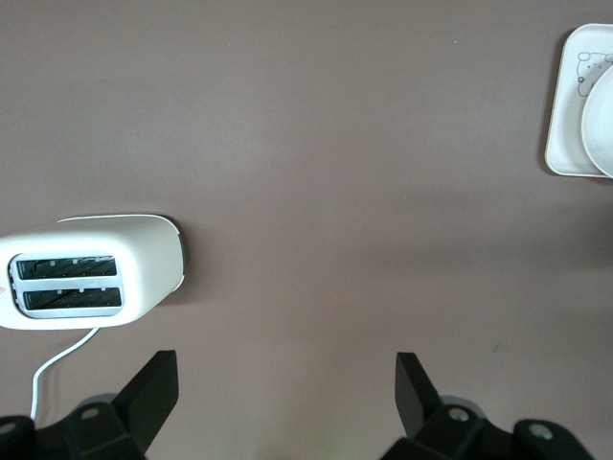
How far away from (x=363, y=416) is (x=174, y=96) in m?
0.645

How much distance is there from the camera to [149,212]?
620mm

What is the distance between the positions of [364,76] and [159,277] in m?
0.432

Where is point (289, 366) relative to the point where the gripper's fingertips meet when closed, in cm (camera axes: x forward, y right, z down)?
(50.4, -2.5, 17.6)

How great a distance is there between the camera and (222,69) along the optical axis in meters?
0.576

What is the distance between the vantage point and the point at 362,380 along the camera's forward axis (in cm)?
67.1

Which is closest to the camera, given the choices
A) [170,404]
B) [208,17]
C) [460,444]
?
[460,444]

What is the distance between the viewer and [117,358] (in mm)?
671

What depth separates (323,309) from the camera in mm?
647

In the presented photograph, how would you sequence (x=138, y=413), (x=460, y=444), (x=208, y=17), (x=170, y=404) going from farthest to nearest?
(x=208, y=17) > (x=170, y=404) > (x=138, y=413) > (x=460, y=444)

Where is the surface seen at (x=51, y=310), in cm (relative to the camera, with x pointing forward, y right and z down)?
(49.5, -34.7, 10.3)

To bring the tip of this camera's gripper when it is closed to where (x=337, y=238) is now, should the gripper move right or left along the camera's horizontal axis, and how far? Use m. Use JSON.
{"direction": "right", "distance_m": 0.057}

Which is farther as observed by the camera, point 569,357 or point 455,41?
point 569,357

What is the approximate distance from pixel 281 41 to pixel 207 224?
1.025ft

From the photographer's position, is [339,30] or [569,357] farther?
[569,357]

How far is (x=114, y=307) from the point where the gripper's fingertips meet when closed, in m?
0.418

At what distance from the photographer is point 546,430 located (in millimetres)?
95

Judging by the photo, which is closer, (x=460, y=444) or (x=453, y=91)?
(x=460, y=444)

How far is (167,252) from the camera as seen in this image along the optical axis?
562mm

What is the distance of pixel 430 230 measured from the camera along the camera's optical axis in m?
0.618

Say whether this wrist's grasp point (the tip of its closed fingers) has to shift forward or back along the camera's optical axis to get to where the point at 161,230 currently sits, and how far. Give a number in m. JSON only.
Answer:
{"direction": "forward", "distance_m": 0.409}

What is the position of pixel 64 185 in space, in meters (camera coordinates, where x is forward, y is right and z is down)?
(0.614, -0.408, -0.081)

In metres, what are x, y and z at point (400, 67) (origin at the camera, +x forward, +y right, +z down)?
(0.571, 0.141, -0.257)

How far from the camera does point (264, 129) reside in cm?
59.2

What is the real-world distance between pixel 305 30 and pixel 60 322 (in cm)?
54.4

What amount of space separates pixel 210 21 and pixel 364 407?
70.2 cm

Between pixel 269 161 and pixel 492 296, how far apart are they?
1.457 feet
